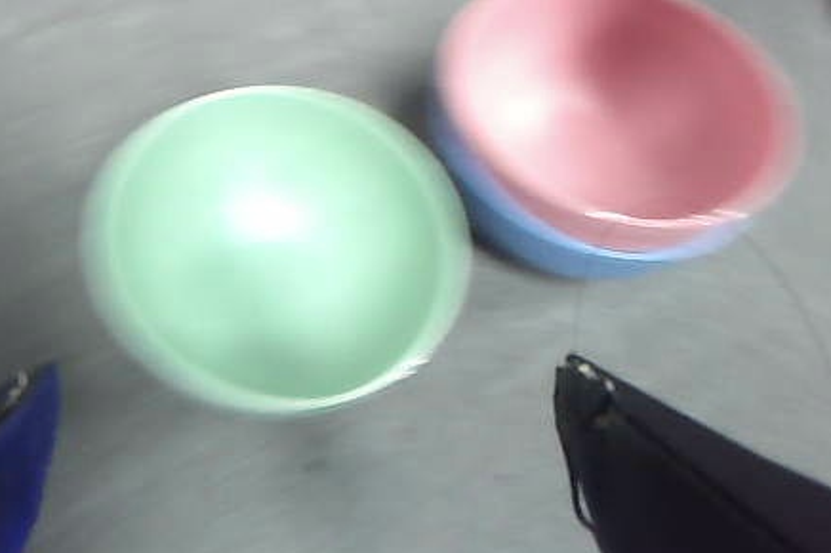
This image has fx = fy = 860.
the red bowl seen at (608, 117) distance from fingertips (inches): 15.1
remaining stroke from the fingertips to the blue bowl seen at (546, 245) (inches): 9.5
the green bowl seen at (275, 245) z distance from camera (inches): 16.7
the green bowl seen at (275, 245) sideways distance from gripper (inches; count right as positive): -0.7
